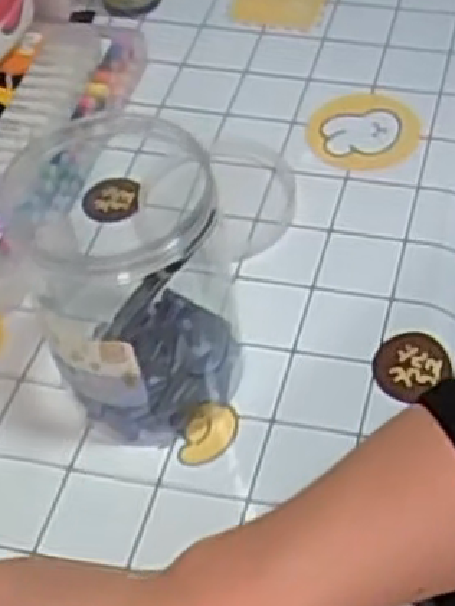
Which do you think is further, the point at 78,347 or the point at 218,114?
the point at 218,114

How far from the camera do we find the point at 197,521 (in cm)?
53.9

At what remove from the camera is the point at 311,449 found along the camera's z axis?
555 millimetres

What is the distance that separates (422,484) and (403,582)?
0.132ft

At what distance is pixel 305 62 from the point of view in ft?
2.561

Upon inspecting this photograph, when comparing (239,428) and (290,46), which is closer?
(239,428)

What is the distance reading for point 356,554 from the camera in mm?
409

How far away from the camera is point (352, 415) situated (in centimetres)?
56.5

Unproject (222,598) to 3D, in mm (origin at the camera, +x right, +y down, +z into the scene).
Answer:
(-1, 114, 401)

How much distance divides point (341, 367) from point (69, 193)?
0.748 ft

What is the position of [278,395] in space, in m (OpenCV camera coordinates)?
(0.030, 0.052, 0.579)

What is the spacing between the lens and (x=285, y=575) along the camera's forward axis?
0.403 metres

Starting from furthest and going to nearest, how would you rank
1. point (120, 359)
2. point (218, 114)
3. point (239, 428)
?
point (218, 114) > point (239, 428) > point (120, 359)

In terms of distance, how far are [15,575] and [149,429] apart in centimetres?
15.6

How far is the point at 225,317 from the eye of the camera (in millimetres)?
615

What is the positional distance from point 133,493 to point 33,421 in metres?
0.075

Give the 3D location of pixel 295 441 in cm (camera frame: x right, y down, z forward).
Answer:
(3.8, 7.5, 55.9)

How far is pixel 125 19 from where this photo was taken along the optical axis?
0.833 m

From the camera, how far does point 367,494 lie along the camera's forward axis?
42.6 cm

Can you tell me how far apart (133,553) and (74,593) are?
0.396 ft

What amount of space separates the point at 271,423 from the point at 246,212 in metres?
0.169

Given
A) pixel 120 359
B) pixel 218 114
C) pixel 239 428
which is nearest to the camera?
pixel 120 359
